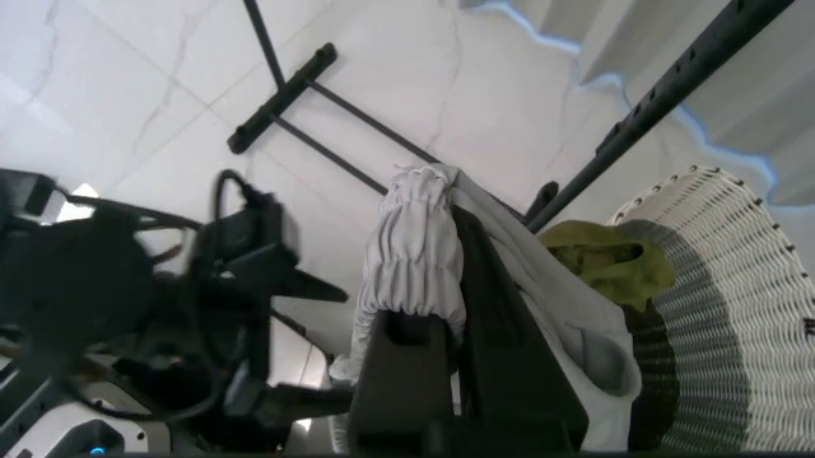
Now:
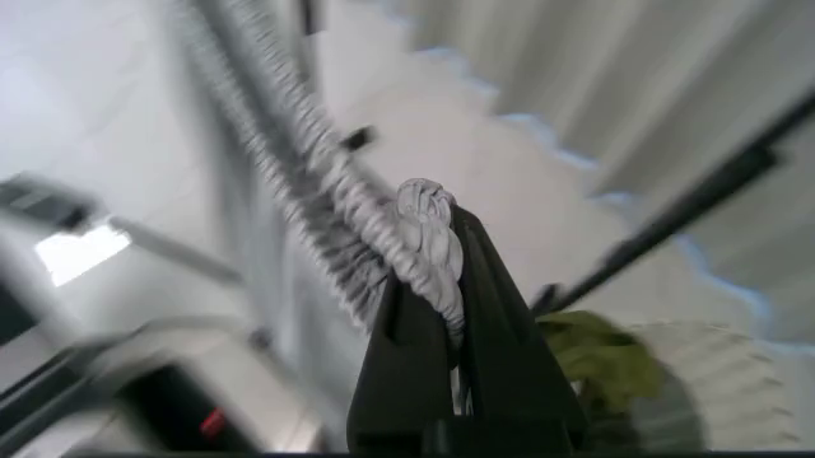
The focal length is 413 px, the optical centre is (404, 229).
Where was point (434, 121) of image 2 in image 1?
[401, 26]
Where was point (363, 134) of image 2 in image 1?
[325, 51]
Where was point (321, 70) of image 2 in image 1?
out of view
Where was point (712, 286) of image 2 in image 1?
[716, 158]
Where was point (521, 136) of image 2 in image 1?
[498, 27]
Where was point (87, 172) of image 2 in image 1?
[38, 149]
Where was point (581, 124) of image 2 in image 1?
[562, 0]
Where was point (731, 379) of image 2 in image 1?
[742, 252]
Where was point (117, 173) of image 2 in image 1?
[71, 144]
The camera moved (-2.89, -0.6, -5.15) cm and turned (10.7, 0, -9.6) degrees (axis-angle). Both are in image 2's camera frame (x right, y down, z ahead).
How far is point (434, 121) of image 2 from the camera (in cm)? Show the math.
In image 1: (401, 26)
Lens distortion: small
Corrected for the turn = (401, 26) rotated by (-10.7, 0, 9.6) degrees = (427, 116)
Disparity in x = 427 - 434 = -7 px, too small to triangulate
Depth ≈ 136.3 cm
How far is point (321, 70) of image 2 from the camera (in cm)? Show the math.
In image 1: out of view, so can't triangulate
Depth ≈ 142.0 cm
